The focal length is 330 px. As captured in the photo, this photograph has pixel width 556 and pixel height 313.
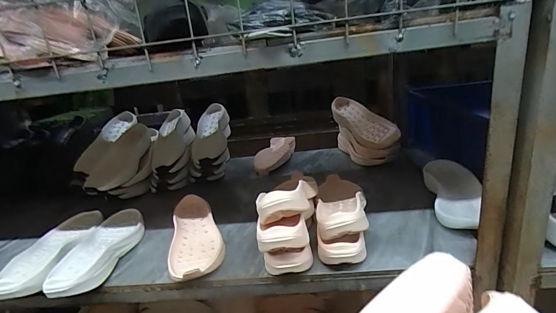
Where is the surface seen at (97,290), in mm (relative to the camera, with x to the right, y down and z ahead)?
(-331, 246, 610)

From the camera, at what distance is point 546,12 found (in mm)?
415

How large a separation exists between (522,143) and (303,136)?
1498 mm

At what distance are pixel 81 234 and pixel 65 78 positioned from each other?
425 millimetres

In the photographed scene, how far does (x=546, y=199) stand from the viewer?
0.49 metres

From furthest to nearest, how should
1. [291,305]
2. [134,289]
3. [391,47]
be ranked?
[291,305] > [134,289] > [391,47]

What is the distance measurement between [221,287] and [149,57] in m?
0.40

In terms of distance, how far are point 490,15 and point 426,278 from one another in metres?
0.36

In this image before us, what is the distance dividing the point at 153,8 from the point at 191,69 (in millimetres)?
89

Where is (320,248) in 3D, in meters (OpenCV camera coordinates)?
(0.072, 0.159, 0.574)

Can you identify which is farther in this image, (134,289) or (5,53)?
(134,289)

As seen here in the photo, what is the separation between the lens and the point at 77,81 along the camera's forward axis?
1.585 feet

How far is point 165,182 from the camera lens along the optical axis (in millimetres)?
947

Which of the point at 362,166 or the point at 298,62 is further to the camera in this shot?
the point at 362,166

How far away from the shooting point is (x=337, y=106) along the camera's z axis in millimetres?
1141

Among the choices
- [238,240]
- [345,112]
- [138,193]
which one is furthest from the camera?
[345,112]

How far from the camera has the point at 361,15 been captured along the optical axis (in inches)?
17.23

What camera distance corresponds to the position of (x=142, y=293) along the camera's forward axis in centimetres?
60.8

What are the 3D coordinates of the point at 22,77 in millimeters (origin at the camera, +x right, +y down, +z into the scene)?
(-377, -117, 487)

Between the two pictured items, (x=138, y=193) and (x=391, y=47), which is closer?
(x=391, y=47)

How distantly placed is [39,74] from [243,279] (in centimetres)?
45.8

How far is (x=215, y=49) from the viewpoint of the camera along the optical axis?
1.492 feet

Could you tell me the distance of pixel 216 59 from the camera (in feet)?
1.51
